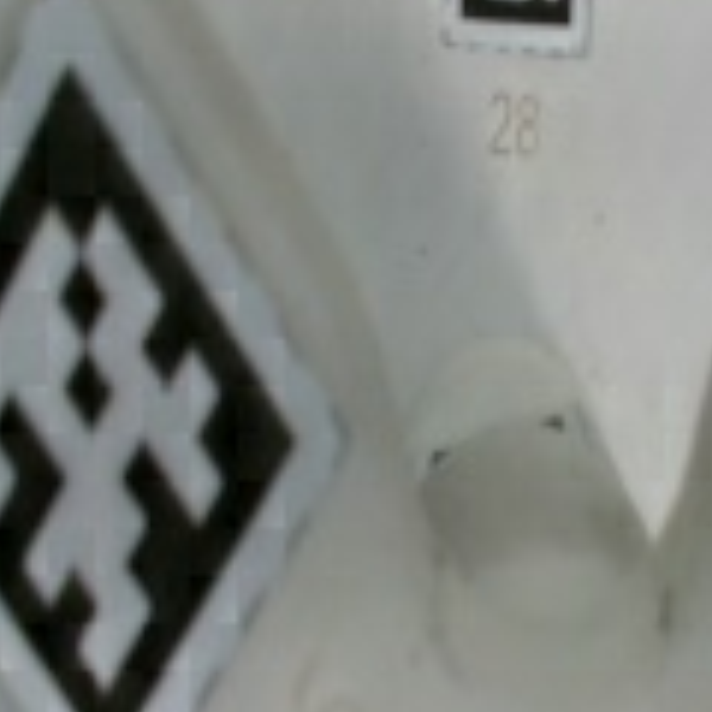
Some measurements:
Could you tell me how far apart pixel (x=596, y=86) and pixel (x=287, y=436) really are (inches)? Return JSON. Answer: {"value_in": 4.7}
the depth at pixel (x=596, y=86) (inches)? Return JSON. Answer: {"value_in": 6.6}
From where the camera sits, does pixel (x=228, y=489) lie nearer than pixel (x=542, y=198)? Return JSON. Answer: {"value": true}
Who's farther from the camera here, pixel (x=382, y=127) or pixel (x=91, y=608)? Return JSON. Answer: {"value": "pixel (x=382, y=127)"}
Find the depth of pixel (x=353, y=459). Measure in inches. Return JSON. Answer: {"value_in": 2.5}
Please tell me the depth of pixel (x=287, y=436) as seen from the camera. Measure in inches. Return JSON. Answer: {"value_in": 2.4}
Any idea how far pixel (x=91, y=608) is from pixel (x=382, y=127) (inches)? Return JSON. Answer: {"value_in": 4.5}
